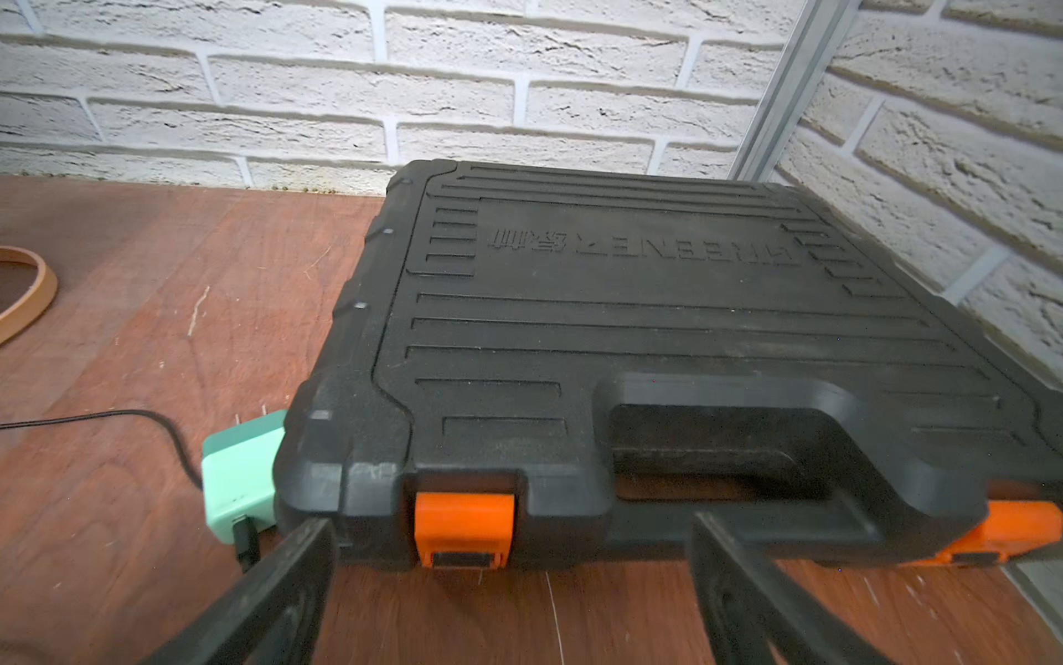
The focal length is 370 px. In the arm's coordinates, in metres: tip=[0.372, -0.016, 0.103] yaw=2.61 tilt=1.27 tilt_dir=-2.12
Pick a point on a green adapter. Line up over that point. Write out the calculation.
Green adapter: pixel (241, 477)
Where the gripper would land: (502, 624)
Offset right in the picture ≈ -0.120 m
Offset up in the picture ≈ 0.042 m
Picture right, in the arm's axes = (cos(yaw), sin(yaw)) = (cos(2.61), sin(2.61)) = (-0.862, 0.507)
Picture up, in the arm's axes = (-sin(yaw), cos(yaw)) = (-0.507, -0.862)
Move = offset right × picture right + offset up × picture up = -0.120 × (-0.862, 0.507) + 0.042 × (-0.507, -0.862) = (0.082, -0.097) m
New position = tip + move = (0.372, -0.016) + (0.082, -0.097) = (0.454, -0.113) m
Distance to move = √(0.082² + (-0.097)²) = 0.127 m
Lined up to begin with (within 0.02 m)? 0.127 ≥ 0.02, so no
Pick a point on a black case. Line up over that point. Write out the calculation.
Black case: pixel (631, 317)
Where the gripper would land: (502, 624)
Offset right in the picture ≈ 0.058 m
Offset up in the picture ≈ 0.105 m
Picture right, in the arm's axes = (cos(yaw), sin(yaw)) = (cos(2.61), sin(2.61)) = (-0.862, 0.507)
Picture up, in the arm's axes = (-sin(yaw), cos(yaw)) = (-0.507, -0.862)
Move = offset right × picture right + offset up × picture up = 0.058 × (-0.862, 0.507) + 0.105 × (-0.507, -0.862) = (-0.103, -0.061) m
New position = tip + move = (0.372, -0.016) + (-0.103, -0.061) = (0.269, -0.077) m
Distance to move = √((-0.103)² + (-0.061)²) = 0.120 m
Lined up to begin with (within 0.02 m)? 0.120 ≥ 0.02, so no
